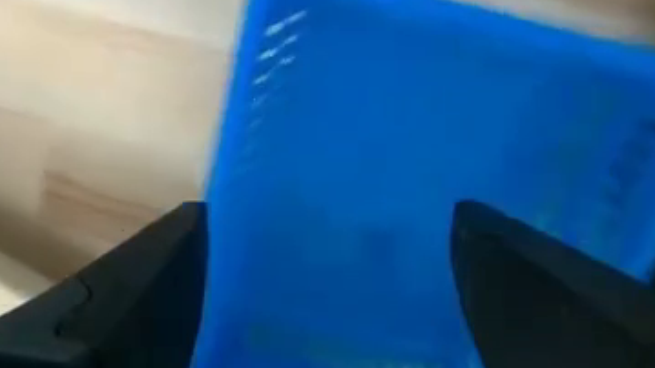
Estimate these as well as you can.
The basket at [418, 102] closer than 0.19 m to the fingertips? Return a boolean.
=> True
